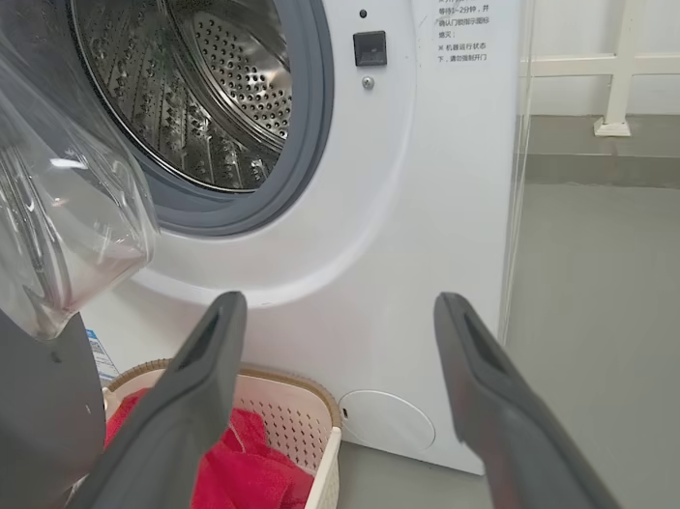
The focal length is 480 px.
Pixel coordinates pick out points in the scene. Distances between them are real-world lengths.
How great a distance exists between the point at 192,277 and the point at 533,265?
539 mm

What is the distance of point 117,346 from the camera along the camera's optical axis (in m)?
0.59

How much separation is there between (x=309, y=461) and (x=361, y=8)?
1.414 feet

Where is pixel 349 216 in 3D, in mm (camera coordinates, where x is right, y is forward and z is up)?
(8, 377, 30)

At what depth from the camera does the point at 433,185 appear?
0.32 metres

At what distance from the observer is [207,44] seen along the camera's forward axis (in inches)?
25.45

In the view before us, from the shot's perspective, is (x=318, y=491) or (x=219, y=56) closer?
(x=318, y=491)

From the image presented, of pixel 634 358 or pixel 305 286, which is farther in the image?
pixel 634 358

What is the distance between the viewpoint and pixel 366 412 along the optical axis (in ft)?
1.60

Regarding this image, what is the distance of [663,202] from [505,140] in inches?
29.80

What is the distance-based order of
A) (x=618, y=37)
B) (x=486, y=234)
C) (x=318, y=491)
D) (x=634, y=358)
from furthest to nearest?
1. (x=618, y=37)
2. (x=634, y=358)
3. (x=318, y=491)
4. (x=486, y=234)

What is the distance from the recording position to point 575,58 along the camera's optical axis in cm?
89.2

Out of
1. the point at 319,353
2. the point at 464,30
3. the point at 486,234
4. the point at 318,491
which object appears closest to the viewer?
the point at 464,30

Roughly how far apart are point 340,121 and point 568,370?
447mm

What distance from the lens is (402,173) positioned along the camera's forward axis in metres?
0.33

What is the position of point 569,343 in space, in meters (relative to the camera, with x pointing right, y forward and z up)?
(0.296, 0.626, -0.114)

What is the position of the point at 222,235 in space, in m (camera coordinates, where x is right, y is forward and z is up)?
(-0.111, 0.448, 0.019)

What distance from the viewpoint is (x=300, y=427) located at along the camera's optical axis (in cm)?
49.6

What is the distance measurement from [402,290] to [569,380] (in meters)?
0.33

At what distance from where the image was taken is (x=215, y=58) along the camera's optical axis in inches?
25.76

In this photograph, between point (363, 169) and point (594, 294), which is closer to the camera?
point (363, 169)

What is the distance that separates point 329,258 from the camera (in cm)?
40.7

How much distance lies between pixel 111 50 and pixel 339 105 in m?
0.40
